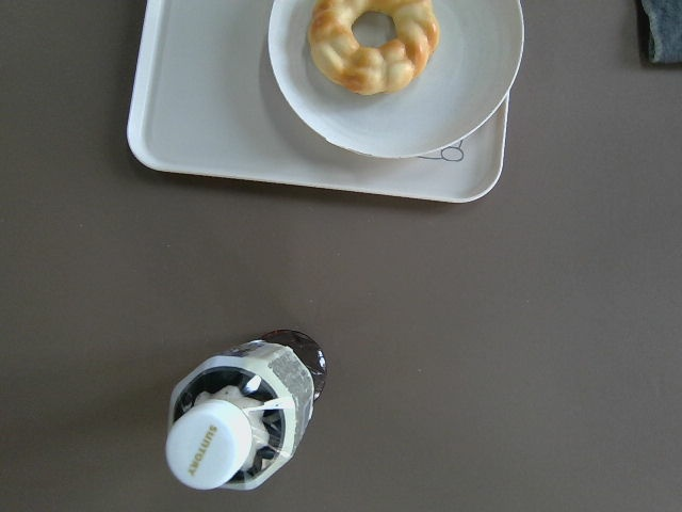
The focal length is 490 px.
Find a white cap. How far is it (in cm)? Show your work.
Pixel: (209, 440)
Edge pixels: (181, 416), (235, 470)
Size in pixels = √((235 − 181)² + (470 − 416)²) = 76 px
True size ≈ 2.9 cm
Distance from the camera = focal length × true size ÷ size in pixels = 490 × 2.9 ÷ 76 = 18.7 cm
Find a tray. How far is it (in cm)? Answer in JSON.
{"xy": [211, 114], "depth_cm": 41.6}
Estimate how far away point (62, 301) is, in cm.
41.0
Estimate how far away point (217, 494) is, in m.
0.392
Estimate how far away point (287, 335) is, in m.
0.384
